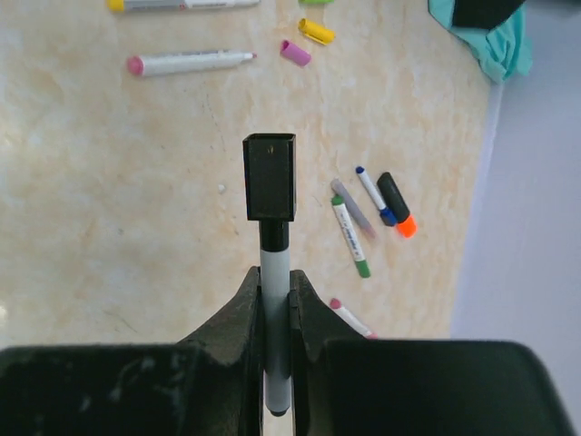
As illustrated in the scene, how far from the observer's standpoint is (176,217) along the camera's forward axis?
28.7cm

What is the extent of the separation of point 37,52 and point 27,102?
31mm

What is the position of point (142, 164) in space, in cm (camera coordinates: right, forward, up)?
(-11.0, 26.4, 4.2)

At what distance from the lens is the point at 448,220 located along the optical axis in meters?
0.619

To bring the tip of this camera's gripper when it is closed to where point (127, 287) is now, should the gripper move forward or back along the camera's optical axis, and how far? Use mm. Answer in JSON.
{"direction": "forward", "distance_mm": 119}

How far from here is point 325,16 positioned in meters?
0.364

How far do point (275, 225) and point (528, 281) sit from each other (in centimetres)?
67.8

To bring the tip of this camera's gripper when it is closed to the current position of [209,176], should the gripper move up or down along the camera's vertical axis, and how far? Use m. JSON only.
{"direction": "up", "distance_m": 0.058}

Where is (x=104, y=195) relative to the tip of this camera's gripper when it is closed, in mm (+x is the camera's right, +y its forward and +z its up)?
(-127, 100, 38)

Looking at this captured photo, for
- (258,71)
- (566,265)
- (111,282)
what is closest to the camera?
(111,282)

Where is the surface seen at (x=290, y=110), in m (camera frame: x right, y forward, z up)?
(0.000, 0.350, 0.109)

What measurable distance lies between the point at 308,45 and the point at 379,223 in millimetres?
240

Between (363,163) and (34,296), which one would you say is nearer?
(34,296)

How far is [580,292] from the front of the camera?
0.569 metres

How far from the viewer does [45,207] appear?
227 millimetres

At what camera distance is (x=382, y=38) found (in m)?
0.431

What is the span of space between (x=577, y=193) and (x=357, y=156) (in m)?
0.428

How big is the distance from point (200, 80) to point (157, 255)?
14.4 cm

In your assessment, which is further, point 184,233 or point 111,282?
point 184,233

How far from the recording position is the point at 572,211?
586mm

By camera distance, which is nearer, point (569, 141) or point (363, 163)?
point (363, 163)

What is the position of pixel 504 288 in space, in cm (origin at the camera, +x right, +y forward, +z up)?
(39.4, 64.9, -12.4)

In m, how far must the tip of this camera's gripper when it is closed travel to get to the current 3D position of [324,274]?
0.275

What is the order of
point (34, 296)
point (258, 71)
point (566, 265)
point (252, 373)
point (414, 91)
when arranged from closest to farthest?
1. point (252, 373)
2. point (34, 296)
3. point (258, 71)
4. point (414, 91)
5. point (566, 265)

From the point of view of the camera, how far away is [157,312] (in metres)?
0.286

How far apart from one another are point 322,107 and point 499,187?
0.469 metres

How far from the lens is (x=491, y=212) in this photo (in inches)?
26.61
